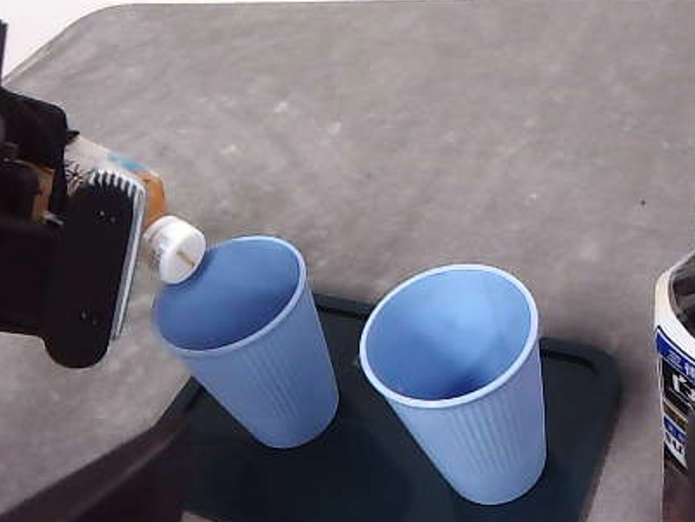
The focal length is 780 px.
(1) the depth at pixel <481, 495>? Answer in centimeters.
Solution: 38.8 centimeters
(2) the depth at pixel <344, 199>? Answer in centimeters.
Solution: 61.1 centimeters
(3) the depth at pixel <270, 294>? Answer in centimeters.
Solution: 44.9 centimeters
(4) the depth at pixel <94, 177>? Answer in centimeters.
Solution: 29.9 centimeters
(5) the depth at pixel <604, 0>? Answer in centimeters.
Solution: 71.3 centimeters
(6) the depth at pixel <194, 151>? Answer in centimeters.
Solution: 72.1 centimeters
